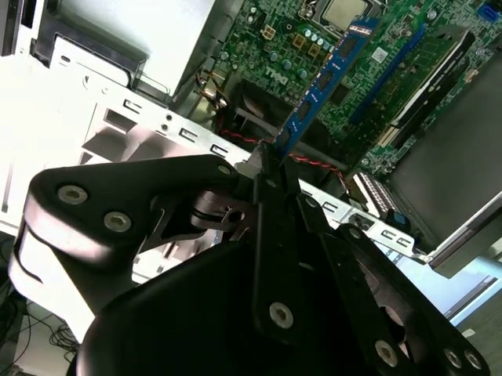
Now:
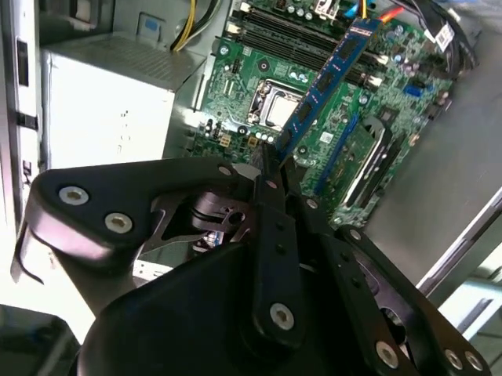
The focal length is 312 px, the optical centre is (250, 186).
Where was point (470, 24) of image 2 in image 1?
out of view
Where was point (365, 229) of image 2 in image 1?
[392, 176]
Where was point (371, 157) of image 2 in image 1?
[444, 63]
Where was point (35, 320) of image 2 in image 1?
out of view
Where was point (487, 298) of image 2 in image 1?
[492, 276]
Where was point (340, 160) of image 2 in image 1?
[394, 78]
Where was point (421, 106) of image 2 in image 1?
[490, 35]
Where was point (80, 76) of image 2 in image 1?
out of view
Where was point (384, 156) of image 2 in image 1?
[437, 87]
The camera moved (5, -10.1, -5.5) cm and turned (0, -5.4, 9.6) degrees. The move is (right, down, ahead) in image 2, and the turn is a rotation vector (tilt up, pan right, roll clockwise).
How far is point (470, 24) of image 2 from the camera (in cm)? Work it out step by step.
Match in image 1: out of view, so can't triangulate
Depth by eye: about 28.8 cm
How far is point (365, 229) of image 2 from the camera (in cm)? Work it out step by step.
Match in image 1: (392, 176)
Lens distortion: small
Corrected for the turn = (392, 176) rotated by (0, 5.4, -9.6) degrees = (425, 148)
Disparity in y = 148 - 229 = -81 px
Pixels from centre = 148 - 186 = -38 px
Depth = (focal length * move down - pixels from centre * move ahead) / disparity = (312 * (-10.1) - (-38) * (-5.5)) / (-81) = (-3151.2 - 209) / (-81) = -3360.2 / (-81) = 41.5 cm
